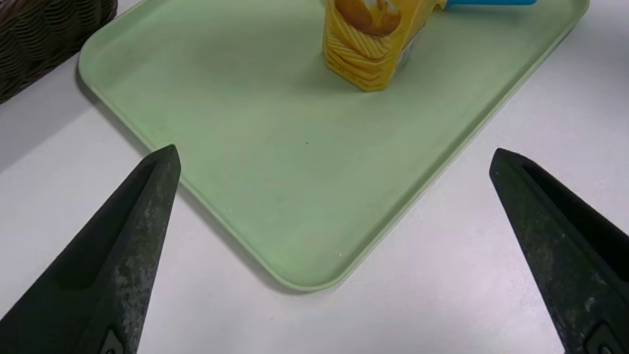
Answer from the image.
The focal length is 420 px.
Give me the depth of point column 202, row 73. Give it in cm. Point column 202, row 73 appears at a camera distance of 33.3 cm.
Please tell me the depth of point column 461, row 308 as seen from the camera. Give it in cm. Relative to the camera, point column 461, row 308 sits at a depth of 28.8 cm.
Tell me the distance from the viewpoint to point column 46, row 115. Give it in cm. Seen from the camera, point column 46, row 115 lies at a depth of 31.4 cm.
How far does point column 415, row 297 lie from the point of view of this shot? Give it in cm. Point column 415, row 297 has a depth from the camera of 28.8 cm.
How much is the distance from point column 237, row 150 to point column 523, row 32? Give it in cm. Between point column 237, row 150 and point column 523, row 32, the distance is 26.9 cm.
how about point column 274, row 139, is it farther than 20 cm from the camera yes
